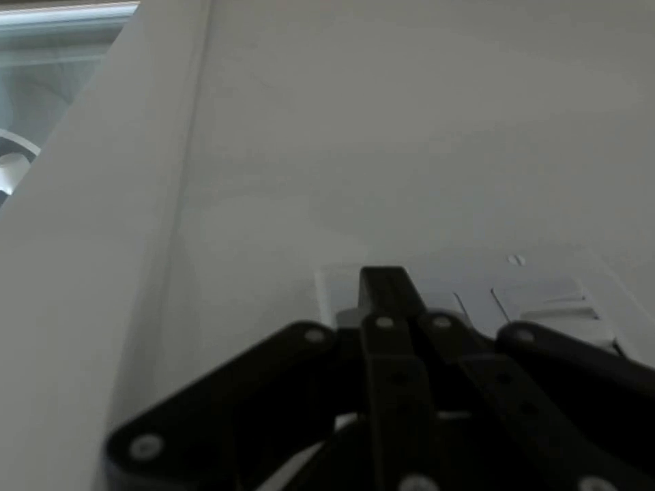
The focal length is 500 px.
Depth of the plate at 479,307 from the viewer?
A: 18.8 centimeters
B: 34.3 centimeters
A
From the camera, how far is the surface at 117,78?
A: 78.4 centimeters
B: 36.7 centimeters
B
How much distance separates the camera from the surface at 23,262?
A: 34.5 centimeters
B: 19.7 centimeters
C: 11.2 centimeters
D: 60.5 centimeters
B
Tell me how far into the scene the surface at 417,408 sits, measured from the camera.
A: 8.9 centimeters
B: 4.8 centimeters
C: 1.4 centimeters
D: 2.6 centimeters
A
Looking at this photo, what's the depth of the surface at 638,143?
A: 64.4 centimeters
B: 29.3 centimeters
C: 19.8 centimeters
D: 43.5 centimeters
B
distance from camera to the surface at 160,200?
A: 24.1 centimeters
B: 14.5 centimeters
A
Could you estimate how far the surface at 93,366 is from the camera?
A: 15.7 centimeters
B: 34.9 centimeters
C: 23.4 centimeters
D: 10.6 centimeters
A
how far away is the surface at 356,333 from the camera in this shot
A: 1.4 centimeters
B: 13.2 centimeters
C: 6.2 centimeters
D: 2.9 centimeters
B
